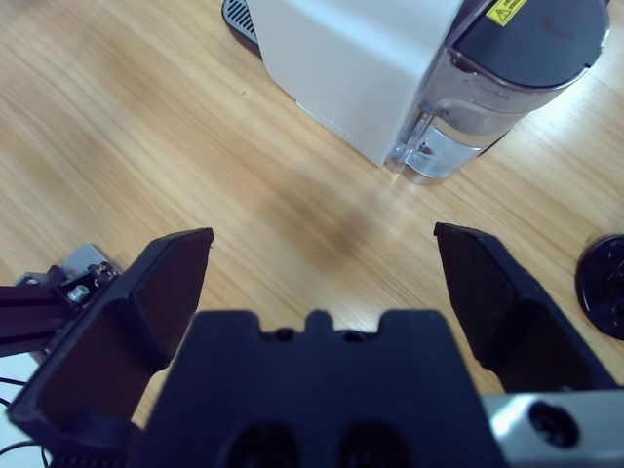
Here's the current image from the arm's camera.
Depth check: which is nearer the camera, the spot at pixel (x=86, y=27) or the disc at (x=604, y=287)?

The disc at (x=604, y=287).

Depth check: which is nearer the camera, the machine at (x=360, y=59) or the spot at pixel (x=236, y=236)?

The machine at (x=360, y=59).

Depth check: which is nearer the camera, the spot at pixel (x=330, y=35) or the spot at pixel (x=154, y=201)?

The spot at pixel (x=330, y=35).

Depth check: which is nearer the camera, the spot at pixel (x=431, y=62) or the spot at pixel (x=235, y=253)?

The spot at pixel (x=431, y=62).

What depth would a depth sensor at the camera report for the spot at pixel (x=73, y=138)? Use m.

0.339 metres.

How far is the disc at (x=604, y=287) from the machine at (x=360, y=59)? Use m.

0.330 metres.

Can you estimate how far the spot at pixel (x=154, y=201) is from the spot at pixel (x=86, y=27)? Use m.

0.265 metres.

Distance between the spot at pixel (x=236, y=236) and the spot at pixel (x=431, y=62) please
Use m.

0.236 metres.

